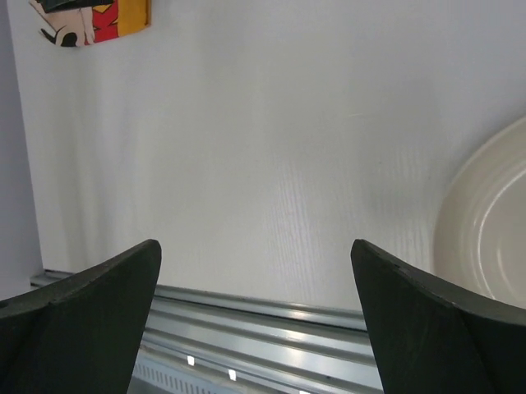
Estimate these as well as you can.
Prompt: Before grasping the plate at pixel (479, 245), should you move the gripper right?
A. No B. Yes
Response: B

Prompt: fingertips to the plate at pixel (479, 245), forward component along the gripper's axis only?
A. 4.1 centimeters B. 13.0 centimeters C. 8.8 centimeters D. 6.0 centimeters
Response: A

